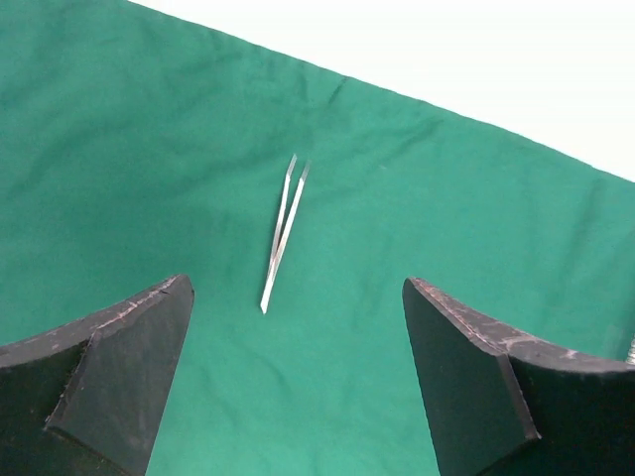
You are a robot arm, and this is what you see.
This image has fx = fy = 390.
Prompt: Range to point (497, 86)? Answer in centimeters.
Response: 32.1 cm

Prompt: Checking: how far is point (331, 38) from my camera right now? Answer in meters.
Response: 0.286 m

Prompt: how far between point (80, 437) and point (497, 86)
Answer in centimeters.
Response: 35.8 cm

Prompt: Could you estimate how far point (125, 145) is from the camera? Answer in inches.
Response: 10.5 in

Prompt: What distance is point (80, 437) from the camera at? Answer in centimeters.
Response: 8.0 cm

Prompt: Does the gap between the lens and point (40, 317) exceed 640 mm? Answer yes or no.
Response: no

